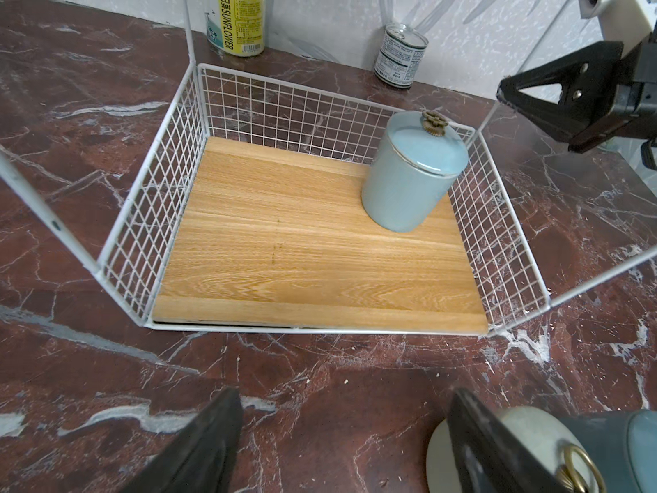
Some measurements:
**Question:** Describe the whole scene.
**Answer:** A white wire basket with a wooden base sits on a dark reddish-brown marbled surface, holding a light blue lidded canister. Two cans stand behind it near a pale wall, and more canisters are partly visible at the lower right. Black gripper fingers show at the bottom edge, and part of another black gripper is at the upper right.

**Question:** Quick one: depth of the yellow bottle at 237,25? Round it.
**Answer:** 0.38 m

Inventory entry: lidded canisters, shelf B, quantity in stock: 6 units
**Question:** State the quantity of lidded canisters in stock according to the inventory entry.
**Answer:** The entry lists 6 units in stock.

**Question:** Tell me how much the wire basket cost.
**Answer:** I can't tell the basket's price from the photo.

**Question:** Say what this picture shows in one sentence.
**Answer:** It shows a light blue lidded canister in a white wire basket with a wooden base, on a marbled surface with cans and other canisters around it.

